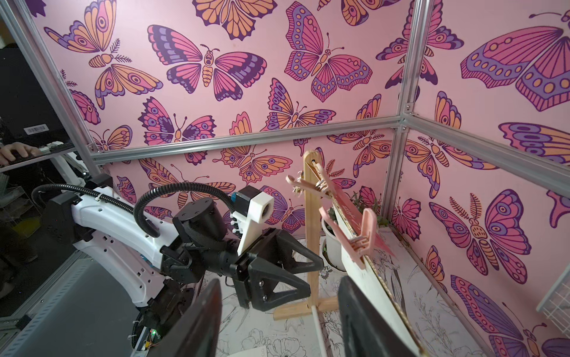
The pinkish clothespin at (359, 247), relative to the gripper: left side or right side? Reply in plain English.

To grasp the pinkish clothespin at (359, 247), the jaws have to slide right.

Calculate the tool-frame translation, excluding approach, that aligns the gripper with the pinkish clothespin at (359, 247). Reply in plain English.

To line the gripper up with the pinkish clothespin at (359, 247) in its own frame, it should move 6.5 cm right and 3.7 cm down.

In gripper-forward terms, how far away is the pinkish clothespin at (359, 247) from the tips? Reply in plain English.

Depth-wise, along the approach, the pinkish clothespin at (359, 247) lies in front of the fingers by 6.2 cm.

